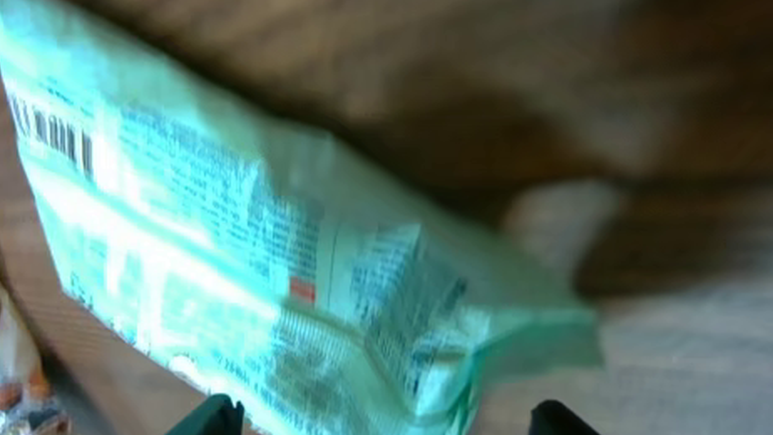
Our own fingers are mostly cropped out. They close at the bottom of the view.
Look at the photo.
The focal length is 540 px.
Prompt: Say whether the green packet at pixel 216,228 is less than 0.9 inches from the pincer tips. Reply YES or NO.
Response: NO

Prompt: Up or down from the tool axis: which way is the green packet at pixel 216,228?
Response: up

